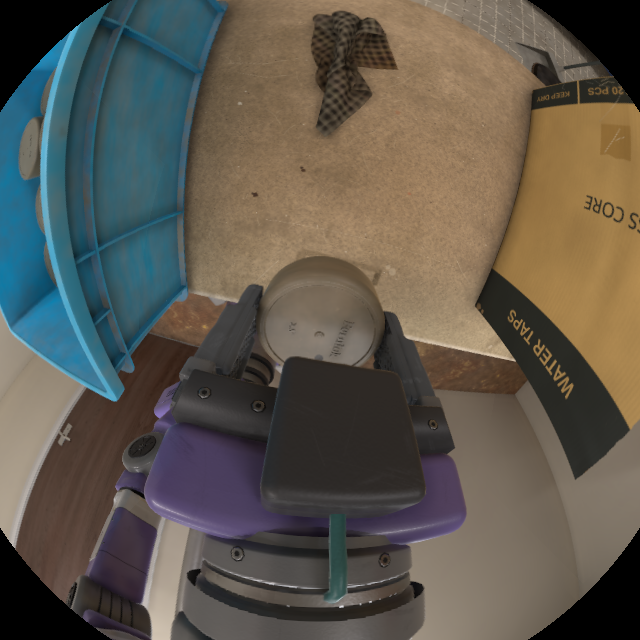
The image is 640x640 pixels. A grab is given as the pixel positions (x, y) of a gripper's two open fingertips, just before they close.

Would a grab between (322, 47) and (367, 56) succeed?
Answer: Yes

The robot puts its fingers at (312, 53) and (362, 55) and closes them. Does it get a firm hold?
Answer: Yes

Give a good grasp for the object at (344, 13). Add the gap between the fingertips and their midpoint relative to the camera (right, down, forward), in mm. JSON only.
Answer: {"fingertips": [[306, 82], [367, 65]], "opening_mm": 87, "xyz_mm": [23, -320, 173]}

